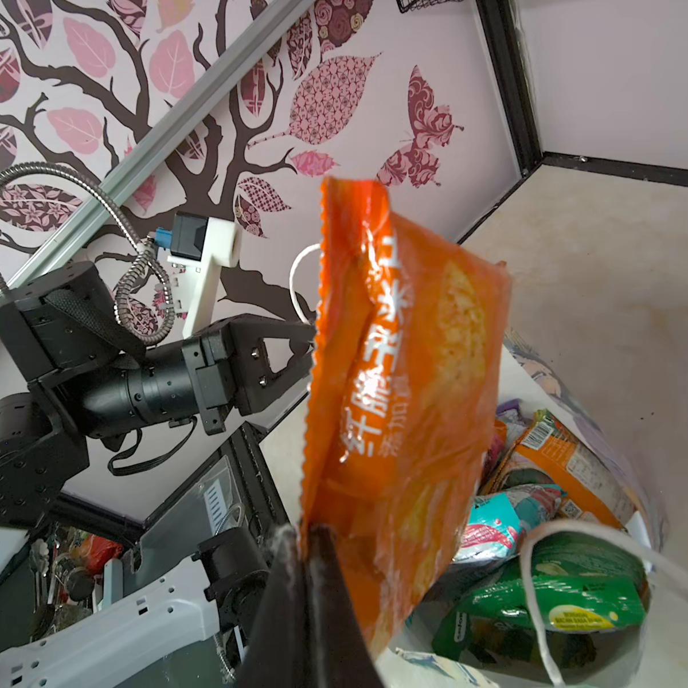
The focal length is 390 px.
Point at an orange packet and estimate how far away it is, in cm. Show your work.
Position in the image: (414, 299)
Endpoints: (389, 640), (417, 225)
Size in the image = √((417 - 389)² + (640 - 225)²) = 416 px
Real size ≈ 9.9 cm
Distance from the camera = focal length · real size / size in the image = 390 · 9.9 / 416 = 9.3 cm
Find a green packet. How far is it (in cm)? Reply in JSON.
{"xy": [590, 579], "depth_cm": 21.0}
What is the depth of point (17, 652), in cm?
35.4
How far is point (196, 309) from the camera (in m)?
0.280
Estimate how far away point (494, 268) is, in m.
0.114
